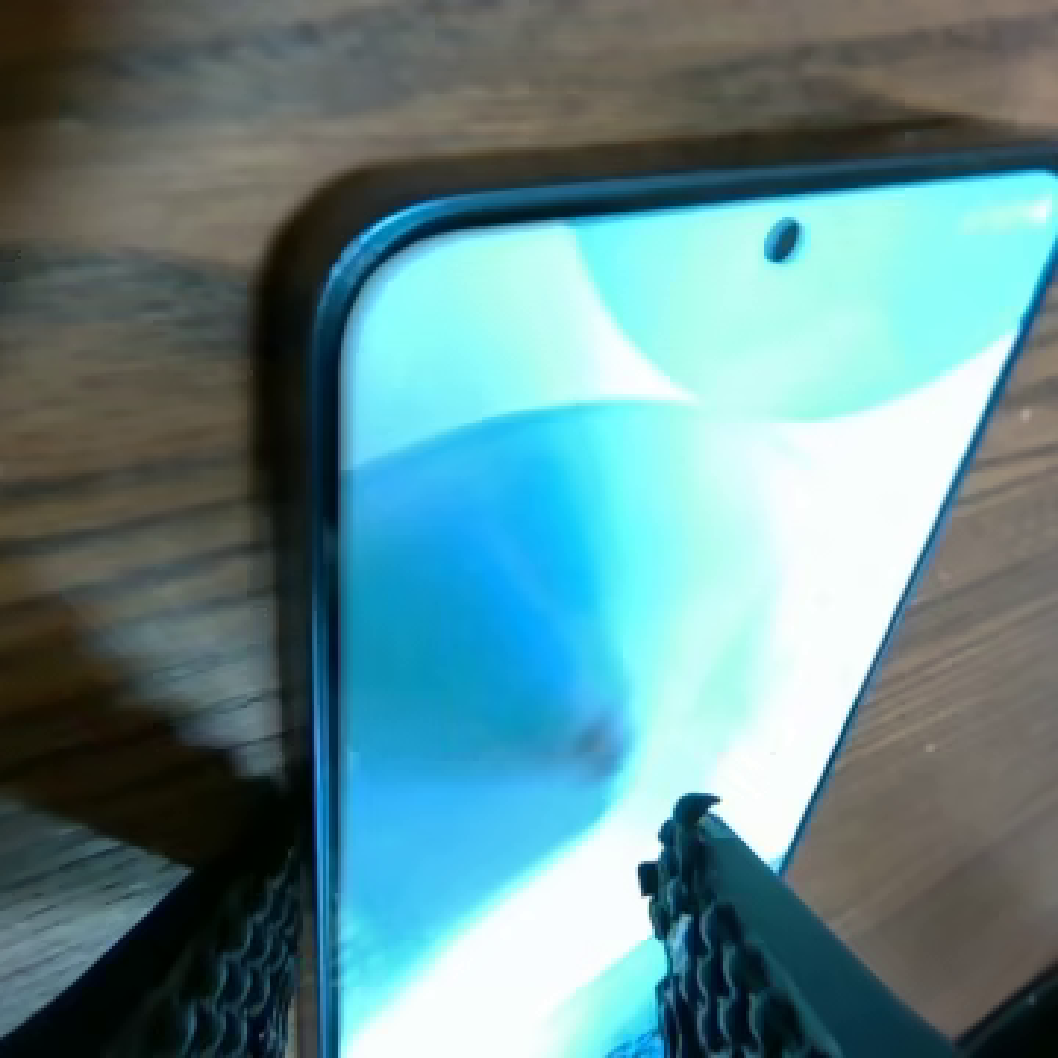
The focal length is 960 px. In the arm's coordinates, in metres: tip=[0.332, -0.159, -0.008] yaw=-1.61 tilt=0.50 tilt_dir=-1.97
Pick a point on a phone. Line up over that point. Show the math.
Phone: pixel (653, 371)
Going straight down, the gripper lands at: (426, 865)
Gap right in the image: about 0.018 m
Gap up in the image: about 0.051 m
Image right, in the arm's axes = (cos(yaw), sin(yaw)) = (cos(-1.61), sin(-1.61)) = (-0.039, -0.999)
Image up, in the arm's axes = (-sin(yaw), cos(yaw)) = (0.999, -0.039)
Move = gap right * image right + gap up * image up = 0.018 * (-0.039, -0.999) + 0.051 * (0.999, -0.039) = (0.050, -0.020) m
Goal = tip + move = (0.332, -0.159) + (0.050, -0.020) = (0.382, -0.179) m
Distance to move = sqrt(0.050^2 + (-0.020)^2) = 0.054 m
Lined up already (within 0.02 m)? 0.054 >= 0.02, so no
